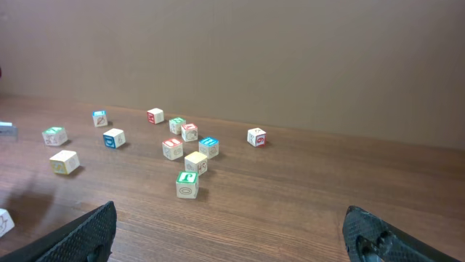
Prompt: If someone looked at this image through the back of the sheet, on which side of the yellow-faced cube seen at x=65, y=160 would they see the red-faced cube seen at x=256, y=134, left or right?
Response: left

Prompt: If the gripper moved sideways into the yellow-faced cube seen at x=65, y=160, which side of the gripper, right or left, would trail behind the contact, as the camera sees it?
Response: right

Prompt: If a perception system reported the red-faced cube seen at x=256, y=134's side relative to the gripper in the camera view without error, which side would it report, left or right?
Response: right

